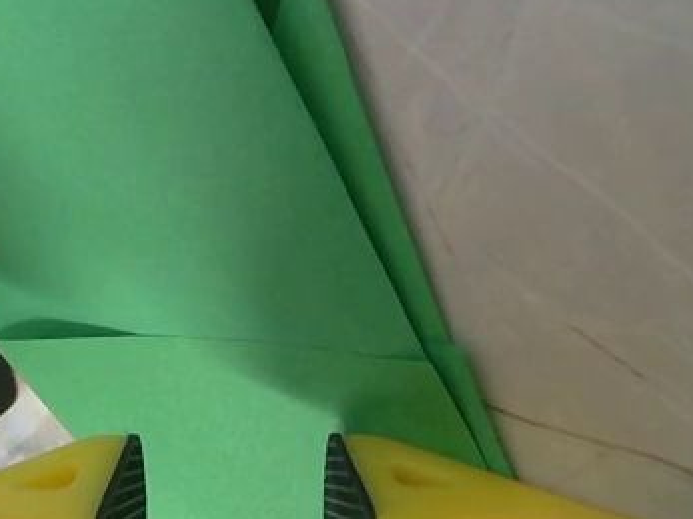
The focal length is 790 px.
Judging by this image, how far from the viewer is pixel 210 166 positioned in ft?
0.281

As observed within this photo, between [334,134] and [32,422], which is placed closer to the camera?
[334,134]

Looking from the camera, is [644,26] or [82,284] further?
[82,284]

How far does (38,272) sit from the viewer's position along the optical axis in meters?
0.126

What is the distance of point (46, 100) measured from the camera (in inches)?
3.90

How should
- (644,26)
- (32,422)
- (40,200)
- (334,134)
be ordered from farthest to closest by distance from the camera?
(32,422)
(40,200)
(334,134)
(644,26)

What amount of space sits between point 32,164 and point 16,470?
0.049 meters

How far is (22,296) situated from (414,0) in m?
0.097

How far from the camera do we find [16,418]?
19.2 centimetres

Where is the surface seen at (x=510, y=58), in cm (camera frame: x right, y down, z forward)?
(1.3, -1.6, 6.3)

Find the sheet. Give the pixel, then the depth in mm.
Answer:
(50, 96), 98 mm

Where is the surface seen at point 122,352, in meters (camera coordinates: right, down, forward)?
(-0.034, 0.014, 0.117)

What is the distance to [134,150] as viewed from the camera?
0.093m

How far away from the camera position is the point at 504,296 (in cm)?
7.4

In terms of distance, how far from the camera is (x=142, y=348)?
0.113m

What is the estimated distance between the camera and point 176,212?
0.094m

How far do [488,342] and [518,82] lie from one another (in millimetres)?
26
